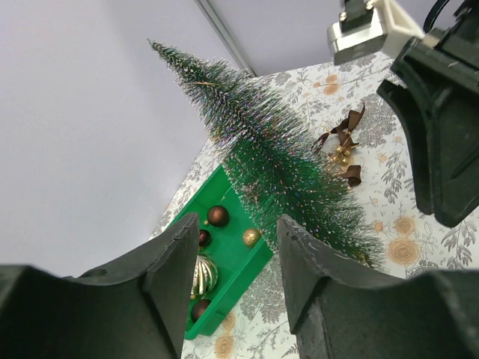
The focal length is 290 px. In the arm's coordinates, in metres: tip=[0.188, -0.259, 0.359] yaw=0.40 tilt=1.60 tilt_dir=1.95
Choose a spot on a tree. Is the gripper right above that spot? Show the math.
Tree: at (262, 140)
Spot straight below the gripper: (384, 354)
Gap right in the picture ≈ -0.013 m
Gap up in the picture ≈ 0.136 m
Picture right, in the arm's axes = (cos(yaw), sin(yaw)) = (cos(0.40), sin(0.40)) = (0.921, 0.389)
Picture up, in the arm's axes = (-sin(yaw), cos(yaw)) = (-0.389, 0.921)
Move = gap right × picture right + gap up × picture up = -0.013 × (0.921, 0.389) + 0.136 × (-0.389, 0.921) = (-0.065, 0.120) m
New position = tip + move = (0.188, -0.259) + (-0.065, 0.120) = (0.123, -0.139) m
Length of the move = √((-0.065)² + 0.120²) = 0.136 m
Lined up (within 0.02 m)? 0.136 ≥ 0.02, so no
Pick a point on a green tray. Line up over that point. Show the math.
Green tray: at (248, 259)
Spot straight below the gripper: (384, 354)
Gap right in the picture ≈ -0.160 m
Gap up in the picture ≈ 0.147 m
Picture right, in the arm's axes = (cos(yaw), sin(yaw)) = (cos(0.40), sin(0.40)) = (0.921, 0.389)
Picture up, in the arm's axes = (-sin(yaw), cos(yaw)) = (-0.389, 0.921)
Move = gap right × picture right + gap up × picture up = -0.160 × (0.921, 0.389) + 0.147 × (-0.389, 0.921) = (-0.205, 0.073) m
New position = tip + move = (0.188, -0.259) + (-0.205, 0.073) = (-0.017, -0.186) m
Length of the move = √((-0.205)² + 0.073²) = 0.218 m
Lined up to begin with (within 0.02 m)? 0.218 ≥ 0.02, so no
